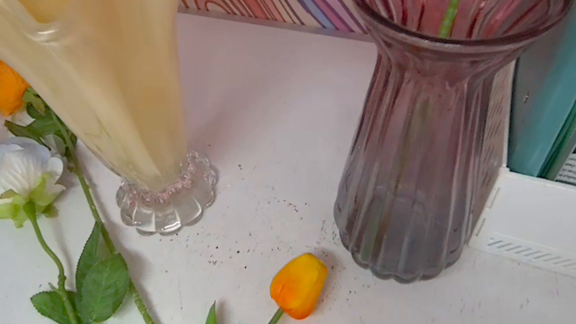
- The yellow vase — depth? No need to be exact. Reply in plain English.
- In this image, the depth of the yellow vase is roughly 22 cm.
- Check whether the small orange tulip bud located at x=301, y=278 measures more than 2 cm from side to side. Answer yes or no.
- yes
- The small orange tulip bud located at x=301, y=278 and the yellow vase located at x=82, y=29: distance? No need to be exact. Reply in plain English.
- The yellow vase located at x=82, y=29 lies at a distance from the small orange tulip bud located at x=301, y=278 of about 21 cm.
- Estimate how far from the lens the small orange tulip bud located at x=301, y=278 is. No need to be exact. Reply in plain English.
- Along the camera's viewing axis, the small orange tulip bud located at x=301, y=278 is 32 cm out.
